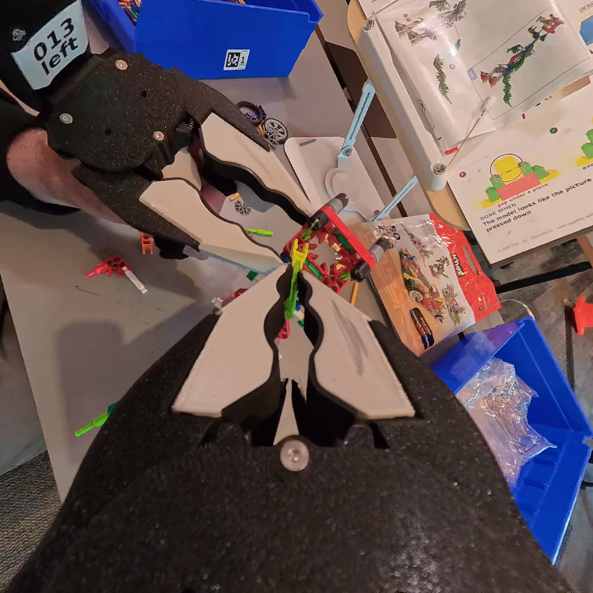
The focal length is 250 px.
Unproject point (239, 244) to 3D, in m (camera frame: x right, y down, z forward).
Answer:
(-0.034, -0.032, 0.151)

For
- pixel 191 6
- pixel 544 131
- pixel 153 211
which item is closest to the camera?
pixel 153 211

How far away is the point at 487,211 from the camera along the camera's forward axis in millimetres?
268

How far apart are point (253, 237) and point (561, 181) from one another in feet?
1.123

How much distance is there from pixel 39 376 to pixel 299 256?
25.6cm

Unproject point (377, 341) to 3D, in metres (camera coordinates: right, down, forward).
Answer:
(0.028, 0.015, 0.085)

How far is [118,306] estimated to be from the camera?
25.8cm

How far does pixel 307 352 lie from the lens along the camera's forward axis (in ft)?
1.103

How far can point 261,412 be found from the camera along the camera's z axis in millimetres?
70

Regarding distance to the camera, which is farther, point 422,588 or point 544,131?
point 544,131

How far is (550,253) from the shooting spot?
8.870 ft

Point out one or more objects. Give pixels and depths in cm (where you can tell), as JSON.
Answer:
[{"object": "yellow clip", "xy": [299, 256], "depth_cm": 14.7}, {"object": "red connector", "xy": [109, 266], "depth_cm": 25.9}, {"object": "red toy bag", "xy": [433, 272], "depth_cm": 49.1}, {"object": "instruction board", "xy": [513, 96], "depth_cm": 25.8}, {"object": "light green rod", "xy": [291, 298]}]

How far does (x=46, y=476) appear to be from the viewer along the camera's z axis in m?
0.690

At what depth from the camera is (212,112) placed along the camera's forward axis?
6.00 inches

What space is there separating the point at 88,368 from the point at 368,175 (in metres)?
0.529

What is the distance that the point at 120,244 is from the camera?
275 millimetres

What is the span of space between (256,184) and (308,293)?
9.2 centimetres

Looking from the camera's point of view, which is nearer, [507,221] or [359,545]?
[359,545]
